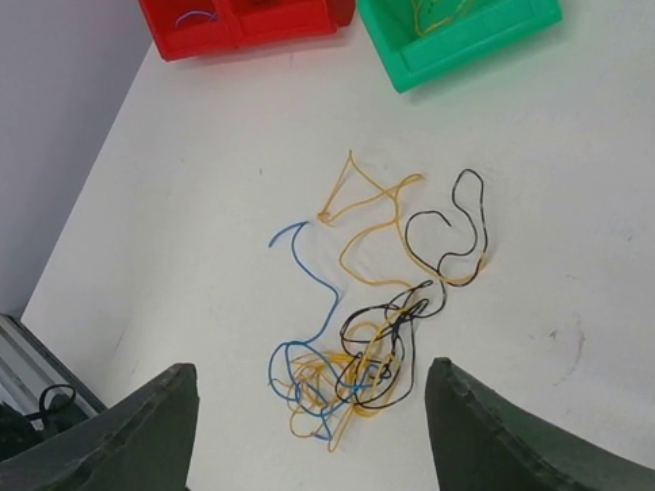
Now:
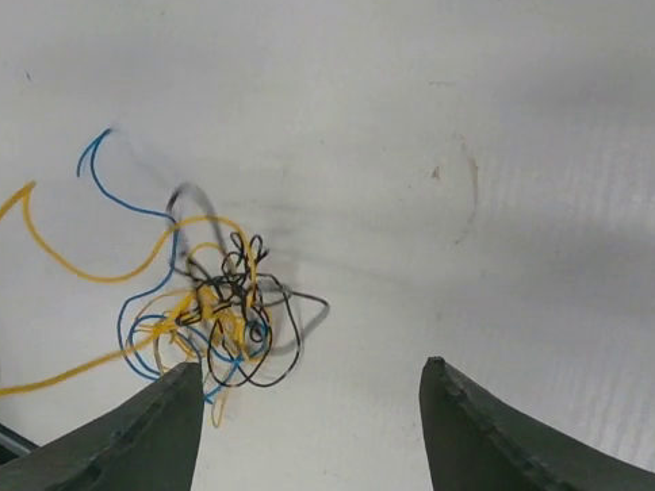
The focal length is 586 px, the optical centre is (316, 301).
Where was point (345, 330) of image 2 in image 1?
hidden
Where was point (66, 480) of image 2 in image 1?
on the gripper
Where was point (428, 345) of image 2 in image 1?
hidden
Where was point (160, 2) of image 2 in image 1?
[386, 160]
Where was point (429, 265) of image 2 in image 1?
[529, 394]
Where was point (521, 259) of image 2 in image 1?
[599, 409]
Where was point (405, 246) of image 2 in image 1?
[515, 376]
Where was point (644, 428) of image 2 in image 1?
out of view
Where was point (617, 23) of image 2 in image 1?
out of view
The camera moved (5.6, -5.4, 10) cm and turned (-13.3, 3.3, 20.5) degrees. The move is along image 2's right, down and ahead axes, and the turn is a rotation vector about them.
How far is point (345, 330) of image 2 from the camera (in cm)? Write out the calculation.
Same point in image 1: hidden, so can't triangulate
Depth by eye ≈ 28.0 cm
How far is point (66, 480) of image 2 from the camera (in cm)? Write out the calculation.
Same point in image 1: it moves with the camera, so can't triangulate
Depth by eye ≈ 7.5 cm
